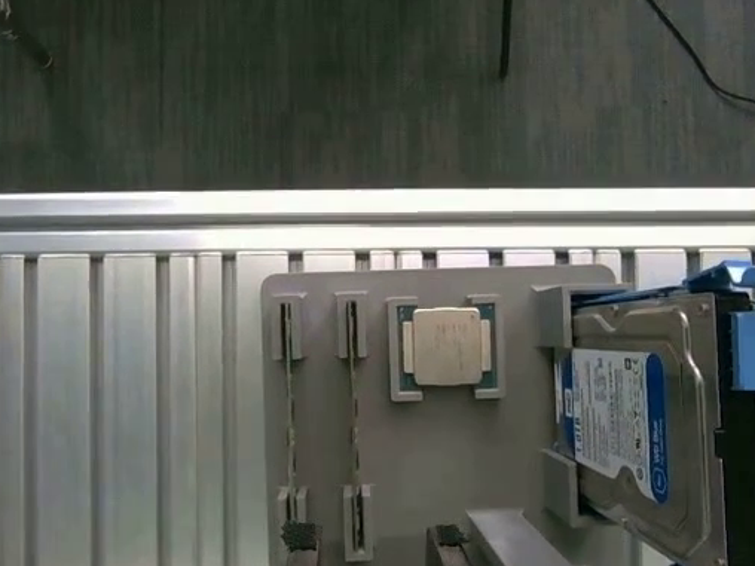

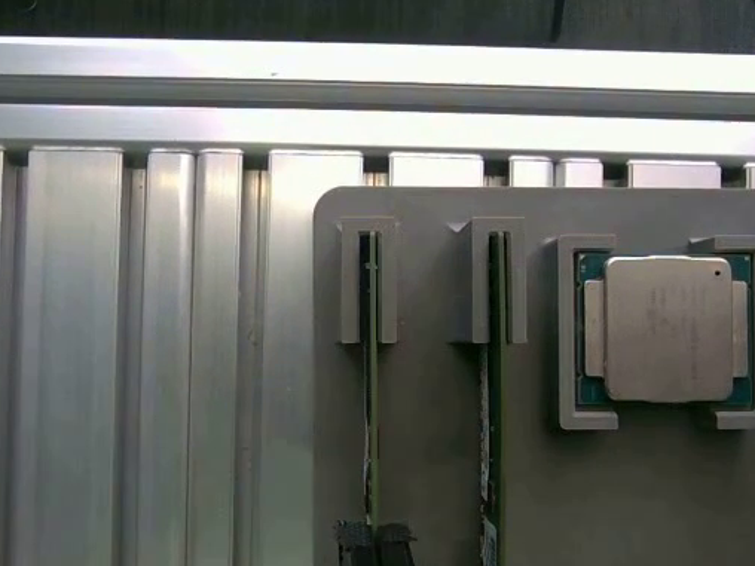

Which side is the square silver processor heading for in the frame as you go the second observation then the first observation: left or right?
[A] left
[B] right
[A] left
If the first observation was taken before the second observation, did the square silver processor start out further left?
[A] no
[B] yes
[B] yes
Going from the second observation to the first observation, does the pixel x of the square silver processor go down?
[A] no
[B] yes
[B] yes
